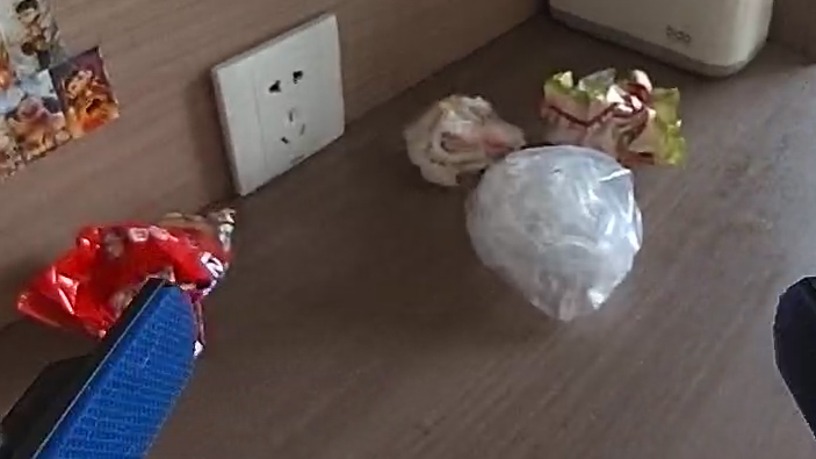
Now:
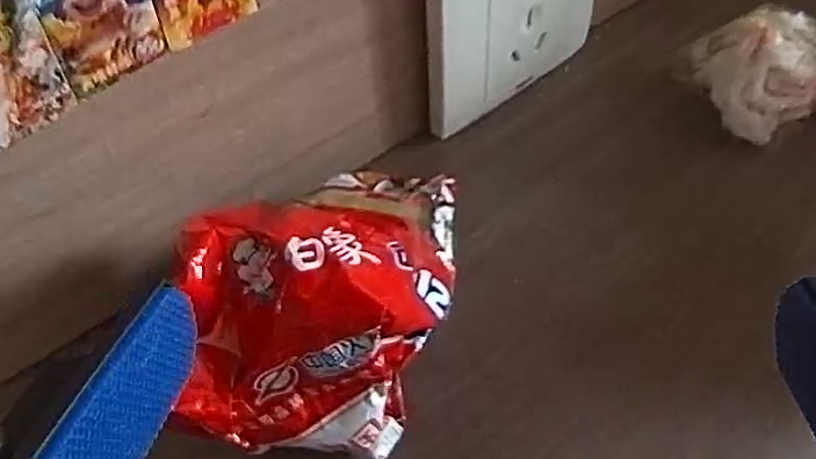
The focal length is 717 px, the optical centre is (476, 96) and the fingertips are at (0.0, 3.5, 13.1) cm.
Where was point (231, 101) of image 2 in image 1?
[108, 168]
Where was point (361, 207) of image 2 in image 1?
[179, 227]
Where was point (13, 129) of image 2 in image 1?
out of view
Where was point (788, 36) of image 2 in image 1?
[461, 112]
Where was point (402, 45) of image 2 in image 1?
[209, 136]
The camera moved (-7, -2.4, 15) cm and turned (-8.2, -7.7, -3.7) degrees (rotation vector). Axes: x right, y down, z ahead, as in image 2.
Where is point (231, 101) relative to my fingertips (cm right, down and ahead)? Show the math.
Match in image 1: (108, 168)
Lens distortion: too large to triangulate
Depth by eye ≈ 19.9 cm
Right of the camera ≈ -7.1 cm
Down from the camera ≈ 0.2 cm
From the fingertips = (right, down, depth) - fingertips = (-7.1, 0.2, 19.9) - (0.0, 3.5, 13.1) = (-7.1, -3.3, 6.8) cm
Between the fingers? no
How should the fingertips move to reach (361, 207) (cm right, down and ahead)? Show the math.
Match in image 1: (179, 227)
Lens distortion: too large to triangulate
Depth by eye ≈ 20.5 cm
Right of the camera = (x - centre x) · depth / focal length = (361 - 476) · 20.5 / 717 = -3.3 cm
Down from the camera = (y - centre y) · depth / focal length = (207 - 96) · 20.5 / 717 = 3.2 cm
From the fingertips = (right, down, depth) - fingertips = (-3.3, 3.2, 20.5) - (0.0, 3.5, 13.1) = (-3.3, -0.3, 7.4) cm
Between the fingers? no
